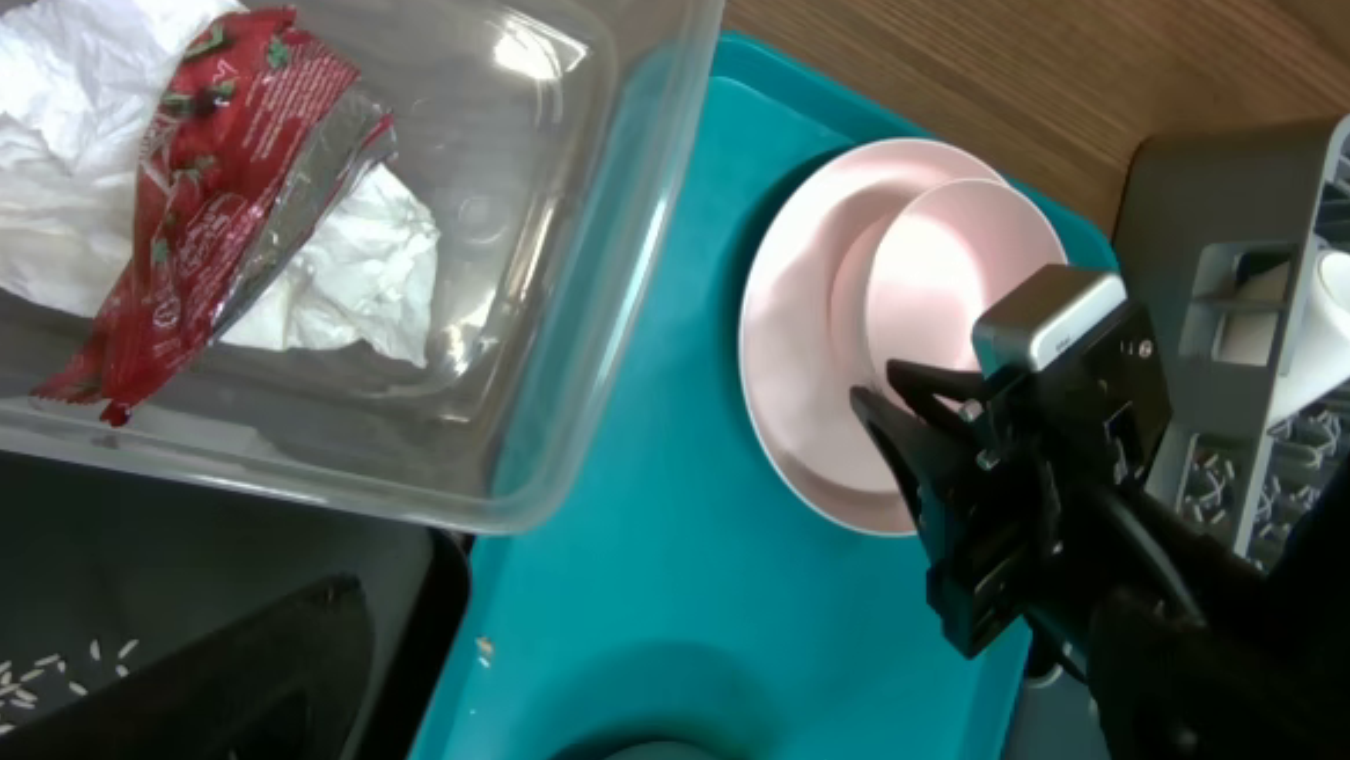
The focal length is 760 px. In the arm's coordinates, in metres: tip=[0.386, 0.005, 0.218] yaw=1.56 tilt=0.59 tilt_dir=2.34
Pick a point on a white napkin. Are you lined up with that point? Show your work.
White napkin: at (86, 47)
Where the gripper would land: (537, 443)
Offset right in the picture: about -0.116 m
Offset up in the picture: about 0.112 m
Picture right, in the arm's axes = (cos(yaw), sin(yaw)) = (cos(1.56), sin(1.56)) = (0.011, 1.000)
Picture up, in the arm's axes = (-sin(yaw), cos(yaw)) = (-1.000, 0.011)
Move = offset right * picture right + offset up * picture up = -0.116 * (0.011, 1.000) + 0.112 * (-1.000, 0.011) = (-0.113, -0.115) m
Goal = tip + move = (0.386, 0.005) + (-0.113, -0.115) = (0.273, -0.110) m
Distance to move = sqrt((-0.113)^2 + (-0.115)^2) = 0.161 m
Lined up (within 0.02 m)? 0.161 >= 0.02, so no
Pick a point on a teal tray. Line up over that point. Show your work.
Teal tray: at (698, 619)
Where the gripper would land: (537, 443)
Offset right in the picture: about 0.090 m
Offset up in the picture: about -0.104 m
Picture right, in the arm's axes = (cos(yaw), sin(yaw)) = (cos(1.56), sin(1.56)) = (0.011, 1.000)
Picture up, in the arm's axes = (-sin(yaw), cos(yaw)) = (-1.000, 0.011)
Move = offset right * picture right + offset up * picture up = 0.090 * (0.011, 1.000) + (-0.104) * (-1.000, 0.011) = (0.105, 0.089) m
Goal = tip + move = (0.386, 0.005) + (0.105, 0.089) = (0.491, 0.094) m
Distance to move = sqrt(0.105^2 + 0.089^2) = 0.138 m
Lined up to begin with (within 0.02 m)? 0.138 >= 0.02, so no
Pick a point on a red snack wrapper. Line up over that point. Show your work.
Red snack wrapper: at (265, 135)
Where the gripper would land: (537, 443)
Offset right in the picture: about -0.069 m
Offset up in the picture: about 0.086 m
Picture right, in the arm's axes = (cos(yaw), sin(yaw)) = (cos(1.56), sin(1.56)) = (0.011, 1.000)
Picture up, in the arm's axes = (-sin(yaw), cos(yaw)) = (-1.000, 0.011)
Move = offset right * picture right + offset up * picture up = -0.069 * (0.011, 1.000) + 0.086 * (-1.000, 0.011) = (-0.087, -0.068) m
Goal = tip + move = (0.386, 0.005) + (-0.087, -0.068) = (0.299, -0.063) m
Distance to move = sqrt((-0.087)^2 + (-0.068)^2) = 0.110 m
Lined up to begin with (within 0.02 m)? 0.110 >= 0.02, so no
